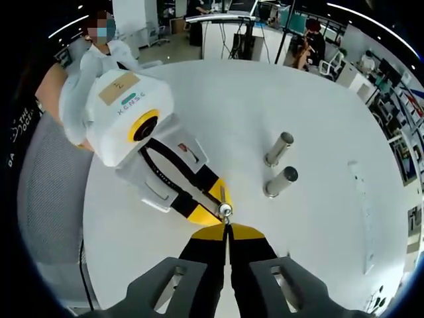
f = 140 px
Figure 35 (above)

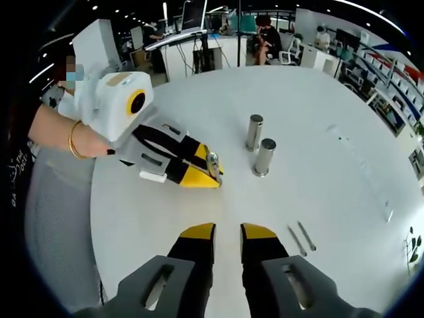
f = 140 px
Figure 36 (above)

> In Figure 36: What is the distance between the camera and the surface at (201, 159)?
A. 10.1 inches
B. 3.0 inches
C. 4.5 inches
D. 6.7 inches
D. 6.7 inches
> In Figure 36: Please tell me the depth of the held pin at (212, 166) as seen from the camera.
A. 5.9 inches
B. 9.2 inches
A. 5.9 inches
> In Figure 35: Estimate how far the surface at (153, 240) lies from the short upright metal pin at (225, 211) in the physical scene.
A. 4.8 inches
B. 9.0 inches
A. 4.8 inches
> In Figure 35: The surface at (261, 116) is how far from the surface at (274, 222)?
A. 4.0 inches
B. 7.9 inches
B. 7.9 inches
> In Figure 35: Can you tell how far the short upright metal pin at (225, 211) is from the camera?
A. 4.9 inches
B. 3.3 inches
A. 4.9 inches
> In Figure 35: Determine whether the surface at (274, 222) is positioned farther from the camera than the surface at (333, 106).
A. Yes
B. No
B. No
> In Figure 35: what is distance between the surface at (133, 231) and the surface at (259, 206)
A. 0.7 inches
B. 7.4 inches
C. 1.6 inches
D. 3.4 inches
B. 7.4 inches
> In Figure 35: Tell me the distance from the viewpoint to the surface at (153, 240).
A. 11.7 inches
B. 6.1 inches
B. 6.1 inches
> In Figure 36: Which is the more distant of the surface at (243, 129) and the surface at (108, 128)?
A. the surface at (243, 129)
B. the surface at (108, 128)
A. the surface at (243, 129)
